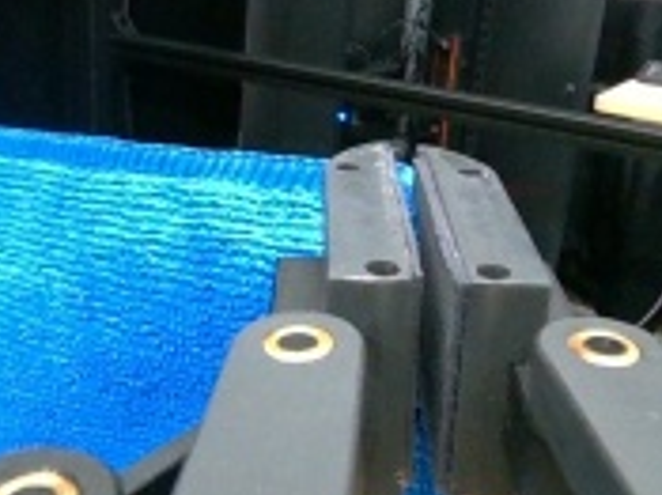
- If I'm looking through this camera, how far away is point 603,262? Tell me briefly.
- Somewhere near 2.04 m.
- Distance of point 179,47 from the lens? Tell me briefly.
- Looks like 1.40 m.
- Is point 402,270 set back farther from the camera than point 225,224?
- nope
